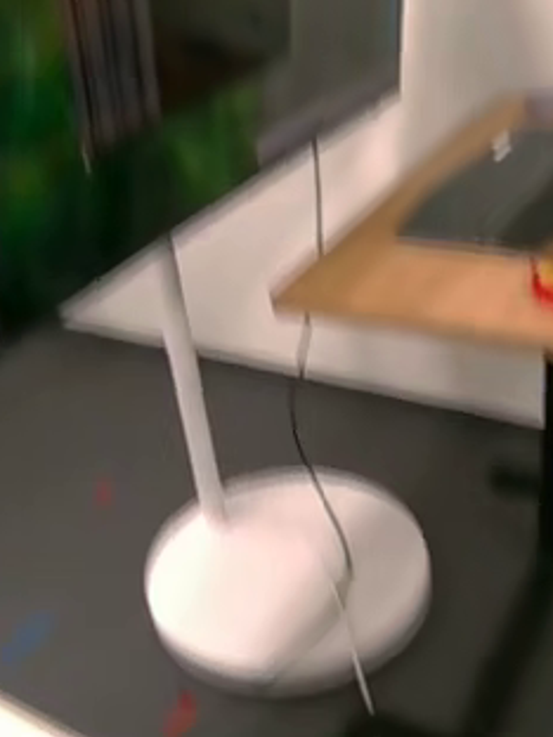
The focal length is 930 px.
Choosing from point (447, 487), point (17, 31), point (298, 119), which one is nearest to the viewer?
point (17, 31)

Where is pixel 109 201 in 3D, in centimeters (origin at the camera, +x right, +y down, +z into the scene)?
(-20.5, -20.3, 115.7)

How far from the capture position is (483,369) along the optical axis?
2069 mm

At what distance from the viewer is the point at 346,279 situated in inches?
41.84

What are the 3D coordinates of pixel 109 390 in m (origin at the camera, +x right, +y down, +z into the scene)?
(-0.434, 0.061, 2.427)

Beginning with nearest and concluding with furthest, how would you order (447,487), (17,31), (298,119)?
(17,31), (298,119), (447,487)

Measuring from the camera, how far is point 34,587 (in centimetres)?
183.2

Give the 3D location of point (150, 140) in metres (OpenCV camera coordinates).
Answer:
(-0.159, -0.286, 1.191)

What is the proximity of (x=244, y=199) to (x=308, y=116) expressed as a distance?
2.100 feet

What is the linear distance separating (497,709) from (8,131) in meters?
1.119

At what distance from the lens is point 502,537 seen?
178.6 cm

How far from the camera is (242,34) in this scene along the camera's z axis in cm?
130.5

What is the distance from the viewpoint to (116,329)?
264.5cm

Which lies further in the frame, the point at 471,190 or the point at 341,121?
the point at 341,121

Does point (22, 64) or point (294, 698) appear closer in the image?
point (22, 64)

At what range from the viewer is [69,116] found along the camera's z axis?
106.1 cm

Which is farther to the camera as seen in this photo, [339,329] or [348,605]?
[339,329]

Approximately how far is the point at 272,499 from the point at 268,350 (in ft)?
1.903

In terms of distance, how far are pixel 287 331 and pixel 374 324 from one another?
1.300 m

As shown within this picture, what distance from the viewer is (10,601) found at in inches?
71.12

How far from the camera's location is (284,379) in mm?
2360

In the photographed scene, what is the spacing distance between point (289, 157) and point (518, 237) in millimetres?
528

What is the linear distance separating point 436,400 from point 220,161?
3.388ft
